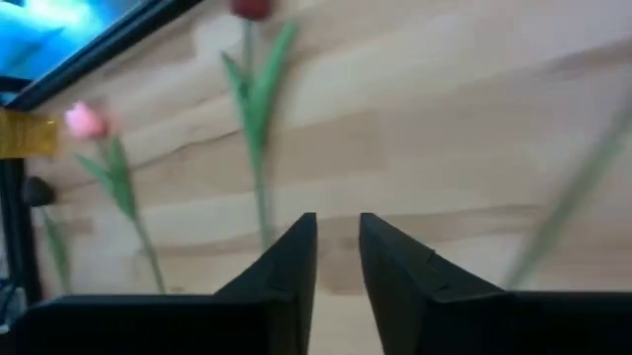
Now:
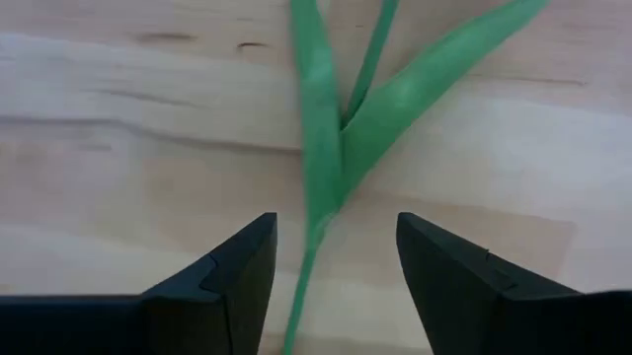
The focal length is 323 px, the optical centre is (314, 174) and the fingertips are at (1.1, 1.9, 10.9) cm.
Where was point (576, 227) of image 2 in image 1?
[377, 112]
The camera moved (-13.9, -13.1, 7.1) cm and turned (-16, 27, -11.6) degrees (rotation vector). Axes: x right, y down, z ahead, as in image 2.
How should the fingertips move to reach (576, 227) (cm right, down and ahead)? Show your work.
In image 1: (377, 112)
Lens distortion: small
With the camera's turn undone = (377, 112) rotated by (16, -27, 11.6) degrees = (243, 8)
Disparity in x = 243 - 576 = -333 px
Pixels from centre = 243 - 314 = -71 px
Depth = (focal length × move right - pixels from centre × move ahead) / disparity = (323 × (-13.9) - (-71) × 7.1) / (-333) = (-4489.7 - (-504.1)) / (-333) = -3985.6 / (-333) = 12.0 cm
Right of the camera ≈ 9.9 cm
Down from the camera ≈ 2.0 cm
From the fingertips = (right, down, depth) - fingertips = (9.9, 2.0, 12.0) - (1.1, 1.9, 10.9) = (8.8, 0.1, 1.1) cm
Between the fingers? no
